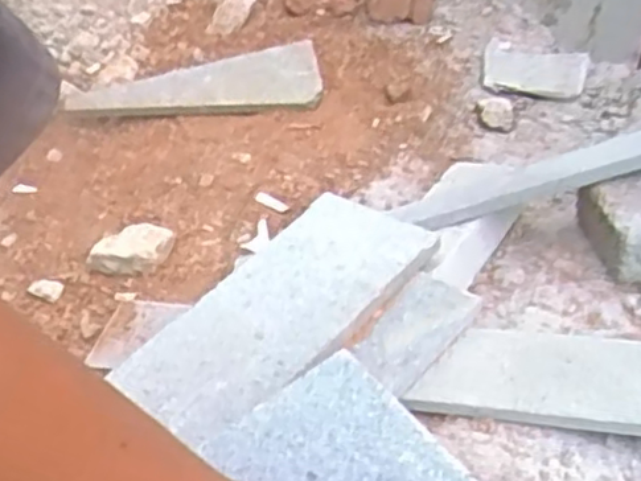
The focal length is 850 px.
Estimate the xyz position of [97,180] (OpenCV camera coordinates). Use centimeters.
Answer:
(-23.5, -6.3, 89.5)

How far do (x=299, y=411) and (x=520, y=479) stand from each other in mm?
163

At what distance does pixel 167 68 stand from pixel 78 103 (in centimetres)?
13.2

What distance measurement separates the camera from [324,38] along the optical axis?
109.6 centimetres

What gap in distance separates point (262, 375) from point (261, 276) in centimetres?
10.4

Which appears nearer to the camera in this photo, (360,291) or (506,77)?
(360,291)

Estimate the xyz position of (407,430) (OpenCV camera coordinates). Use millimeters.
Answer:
(53, 115, 512)

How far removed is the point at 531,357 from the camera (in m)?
0.622

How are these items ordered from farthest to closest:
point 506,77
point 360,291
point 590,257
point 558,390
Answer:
1. point 506,77
2. point 590,257
3. point 360,291
4. point 558,390

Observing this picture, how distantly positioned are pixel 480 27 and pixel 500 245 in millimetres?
427

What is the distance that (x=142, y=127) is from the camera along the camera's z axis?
0.971 m

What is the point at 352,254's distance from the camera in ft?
2.297

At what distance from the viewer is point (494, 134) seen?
95.1 centimetres

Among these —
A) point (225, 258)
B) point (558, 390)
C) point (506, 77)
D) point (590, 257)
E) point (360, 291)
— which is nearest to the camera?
point (558, 390)

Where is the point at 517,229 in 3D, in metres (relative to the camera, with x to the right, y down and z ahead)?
(0.186, -0.011, 0.798)

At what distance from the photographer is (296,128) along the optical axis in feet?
3.233

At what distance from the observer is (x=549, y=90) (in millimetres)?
988

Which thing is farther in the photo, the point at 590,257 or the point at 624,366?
the point at 590,257

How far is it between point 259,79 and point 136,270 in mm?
338

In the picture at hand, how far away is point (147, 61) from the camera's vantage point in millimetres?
1069

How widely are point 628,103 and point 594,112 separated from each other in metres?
0.038

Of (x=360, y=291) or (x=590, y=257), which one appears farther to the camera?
(x=590, y=257)

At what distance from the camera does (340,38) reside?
1.093 m
